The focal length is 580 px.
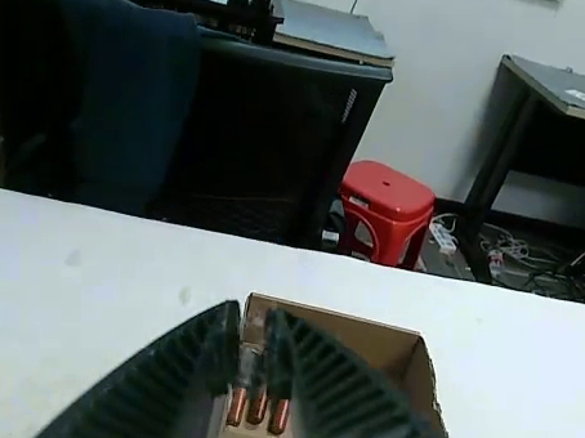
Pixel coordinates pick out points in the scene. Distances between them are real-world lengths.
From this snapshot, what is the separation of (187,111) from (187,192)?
0.168 metres

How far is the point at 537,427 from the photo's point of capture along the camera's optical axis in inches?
19.63

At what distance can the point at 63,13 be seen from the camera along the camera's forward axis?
24.00 inches

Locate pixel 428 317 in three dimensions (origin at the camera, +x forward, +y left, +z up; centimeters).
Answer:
(59.2, -13.8, -10.0)

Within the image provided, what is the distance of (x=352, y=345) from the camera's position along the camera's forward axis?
0.504 meters

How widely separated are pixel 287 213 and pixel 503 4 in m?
1.574

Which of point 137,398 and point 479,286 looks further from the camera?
point 479,286

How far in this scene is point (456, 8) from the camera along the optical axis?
2.119 metres

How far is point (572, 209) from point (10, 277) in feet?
8.208

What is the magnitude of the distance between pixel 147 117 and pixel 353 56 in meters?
1.088

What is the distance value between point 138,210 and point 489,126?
6.430ft

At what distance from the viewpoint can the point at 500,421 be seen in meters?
0.492

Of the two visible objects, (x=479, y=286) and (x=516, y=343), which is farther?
(x=479, y=286)

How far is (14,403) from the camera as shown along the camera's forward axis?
1.277 feet

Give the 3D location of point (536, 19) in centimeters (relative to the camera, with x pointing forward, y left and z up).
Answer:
(214.3, -88.3, 72.0)

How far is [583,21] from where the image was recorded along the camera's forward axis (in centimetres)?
214.0

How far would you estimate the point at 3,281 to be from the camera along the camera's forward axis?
1.592 feet

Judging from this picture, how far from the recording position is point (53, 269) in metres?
0.514

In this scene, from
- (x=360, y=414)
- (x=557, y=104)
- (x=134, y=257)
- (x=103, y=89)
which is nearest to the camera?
(x=360, y=414)

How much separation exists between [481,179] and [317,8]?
1.001m

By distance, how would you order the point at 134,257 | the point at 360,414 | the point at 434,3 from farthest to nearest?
the point at 434,3
the point at 134,257
the point at 360,414

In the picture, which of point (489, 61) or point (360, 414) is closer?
point (360, 414)

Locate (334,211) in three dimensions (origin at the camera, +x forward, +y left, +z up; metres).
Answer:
(1.055, -0.076, 0.013)
